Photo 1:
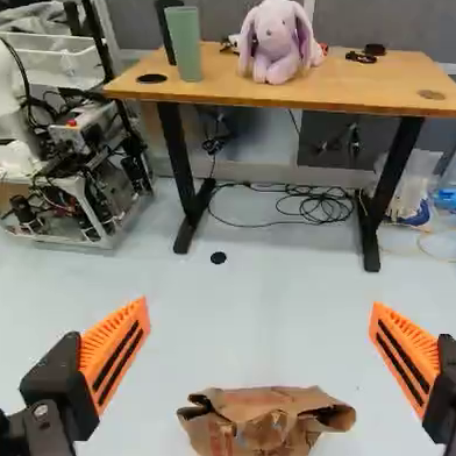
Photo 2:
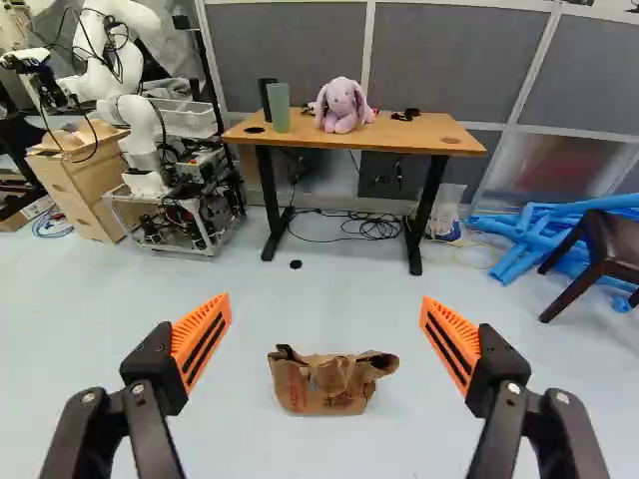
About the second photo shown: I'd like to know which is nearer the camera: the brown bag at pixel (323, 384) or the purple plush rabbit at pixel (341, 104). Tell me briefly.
Should be the brown bag.

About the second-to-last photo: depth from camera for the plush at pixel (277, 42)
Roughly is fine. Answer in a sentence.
It's 77 centimetres away.

